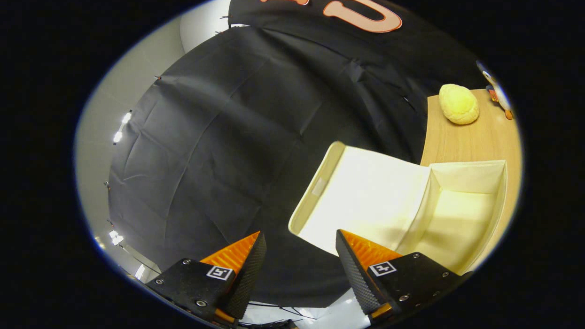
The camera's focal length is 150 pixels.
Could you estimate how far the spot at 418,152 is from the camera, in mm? Approximately 698 mm
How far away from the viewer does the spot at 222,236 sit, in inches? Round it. Approximately 22 in
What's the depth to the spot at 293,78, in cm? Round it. Approximately 61 cm
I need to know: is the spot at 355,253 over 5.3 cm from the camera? Yes
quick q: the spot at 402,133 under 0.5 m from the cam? No
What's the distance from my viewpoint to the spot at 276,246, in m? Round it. Approximately 0.59 m
